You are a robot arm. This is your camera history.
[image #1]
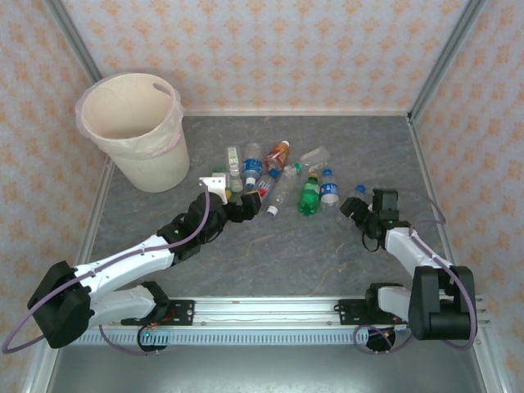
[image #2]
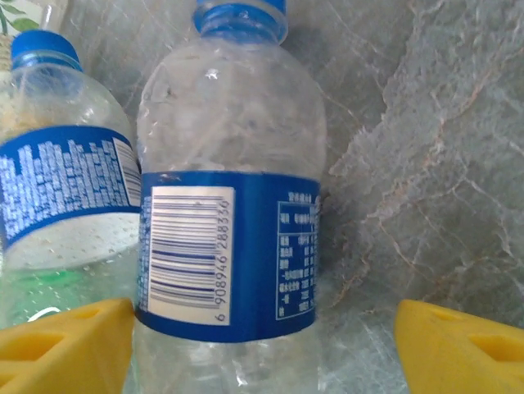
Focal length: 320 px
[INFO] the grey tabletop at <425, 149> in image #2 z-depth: 10.3 centimeters
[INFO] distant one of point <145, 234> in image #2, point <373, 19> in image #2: Point <373, 19> in image #2
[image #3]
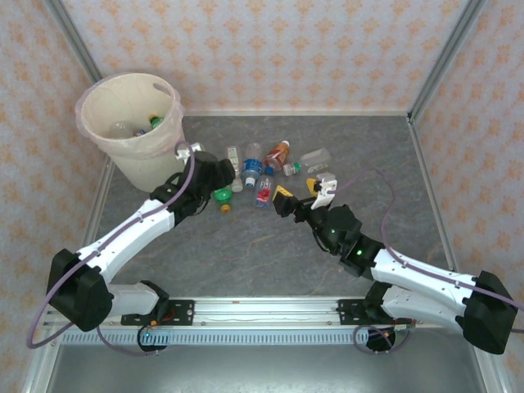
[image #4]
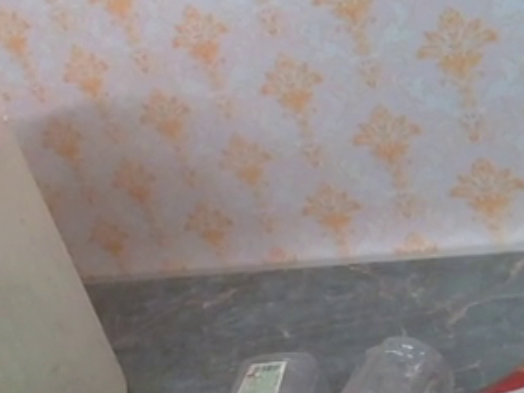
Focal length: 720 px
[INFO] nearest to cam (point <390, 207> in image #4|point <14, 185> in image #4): Point <14, 185> in image #4
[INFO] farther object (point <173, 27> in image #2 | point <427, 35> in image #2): Point <173, 27> in image #2
